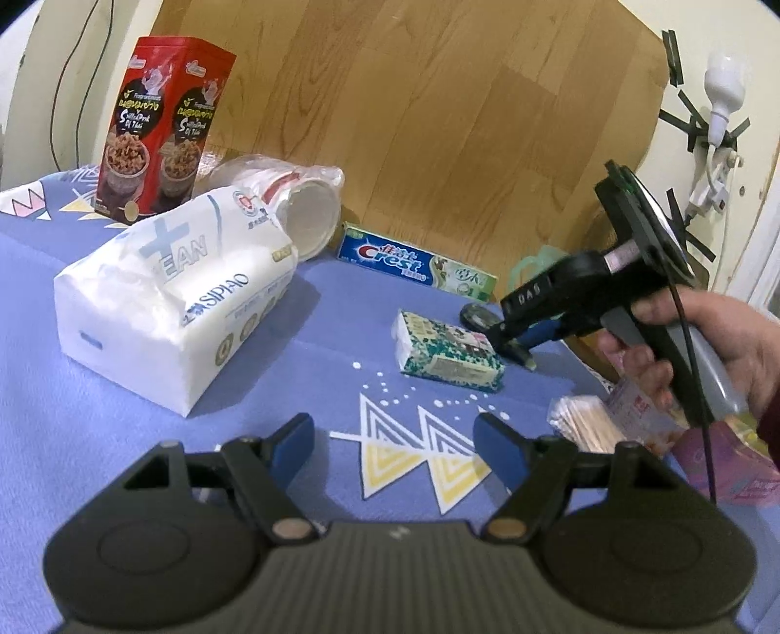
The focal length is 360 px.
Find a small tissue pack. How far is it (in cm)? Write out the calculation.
Position in the image: (448, 351)
Endpoints: (394, 339), (504, 370)
Size in the image = √((504 − 394)² + (370 − 339)²) = 114 px
Physical size ≈ 7.8 cm
Depth = focal length × physical size ÷ size in the image = 360 × 7.8 ÷ 114 = 24.6 cm
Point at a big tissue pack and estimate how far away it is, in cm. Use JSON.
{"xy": [171, 302], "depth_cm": 12.0}
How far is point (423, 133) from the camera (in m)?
0.409
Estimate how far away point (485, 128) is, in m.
0.407
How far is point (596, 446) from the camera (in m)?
0.208
